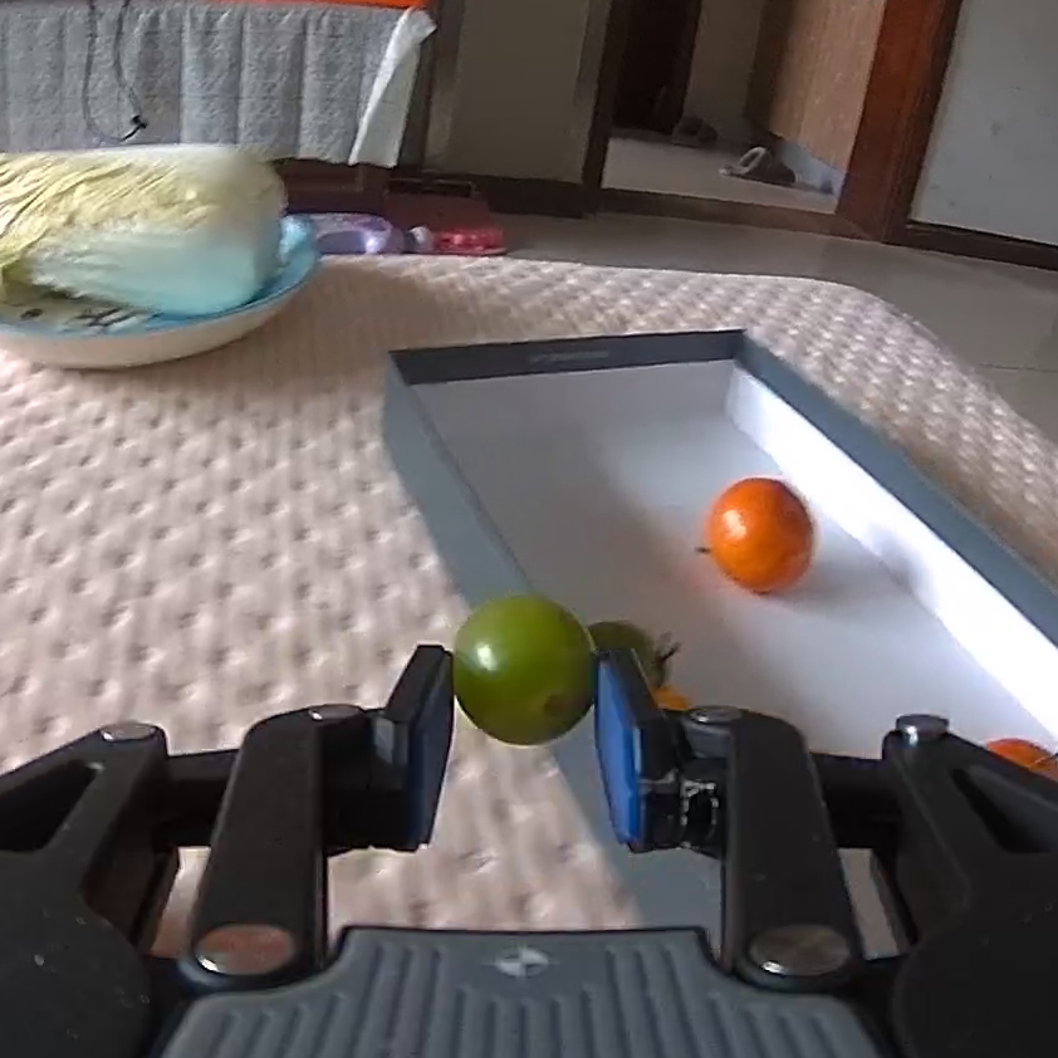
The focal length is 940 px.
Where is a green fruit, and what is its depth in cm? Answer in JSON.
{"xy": [523, 689], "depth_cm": 14.6}
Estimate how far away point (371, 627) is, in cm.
29.0
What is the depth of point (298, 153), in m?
1.706
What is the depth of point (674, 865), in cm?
19.1
